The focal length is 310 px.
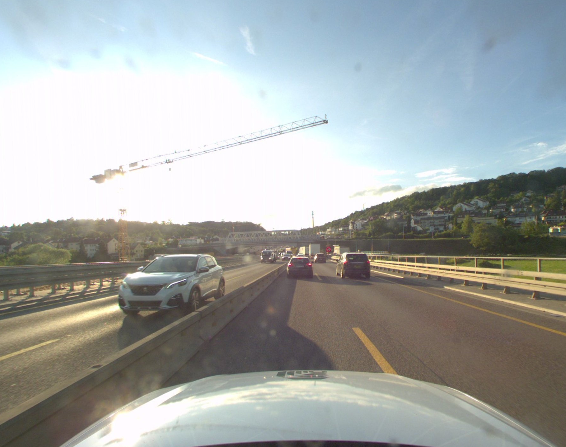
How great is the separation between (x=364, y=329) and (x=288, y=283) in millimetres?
10282

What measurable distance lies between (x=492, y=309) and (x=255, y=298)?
7089 mm

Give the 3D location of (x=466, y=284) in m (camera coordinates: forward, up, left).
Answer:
(12.68, -2.60, -7.96)

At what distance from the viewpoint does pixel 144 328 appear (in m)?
6.53

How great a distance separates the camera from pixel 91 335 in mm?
6049

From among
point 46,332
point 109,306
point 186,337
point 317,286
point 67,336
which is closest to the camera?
point 186,337

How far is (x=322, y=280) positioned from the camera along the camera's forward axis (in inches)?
694

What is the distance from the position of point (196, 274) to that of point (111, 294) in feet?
20.8

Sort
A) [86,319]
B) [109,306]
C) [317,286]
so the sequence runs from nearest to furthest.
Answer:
1. [86,319]
2. [109,306]
3. [317,286]

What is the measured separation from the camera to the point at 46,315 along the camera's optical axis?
27.4 ft

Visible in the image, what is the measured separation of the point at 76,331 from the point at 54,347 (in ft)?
4.09

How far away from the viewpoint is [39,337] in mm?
5911

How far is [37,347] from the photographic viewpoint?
5240mm

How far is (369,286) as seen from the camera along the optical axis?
45.6ft

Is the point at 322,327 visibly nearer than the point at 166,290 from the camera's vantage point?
Yes

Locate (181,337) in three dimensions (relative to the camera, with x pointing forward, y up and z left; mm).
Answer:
(4290, -1595, 1405)

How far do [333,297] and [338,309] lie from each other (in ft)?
7.46

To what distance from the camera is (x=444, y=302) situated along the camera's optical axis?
8.89m

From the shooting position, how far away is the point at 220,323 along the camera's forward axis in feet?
20.3

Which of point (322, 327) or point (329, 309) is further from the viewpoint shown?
point (329, 309)

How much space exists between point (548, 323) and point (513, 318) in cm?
64

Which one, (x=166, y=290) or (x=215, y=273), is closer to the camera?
(x=166, y=290)

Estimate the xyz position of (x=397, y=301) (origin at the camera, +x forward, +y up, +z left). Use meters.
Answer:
(9.36, -2.44, -3.66)
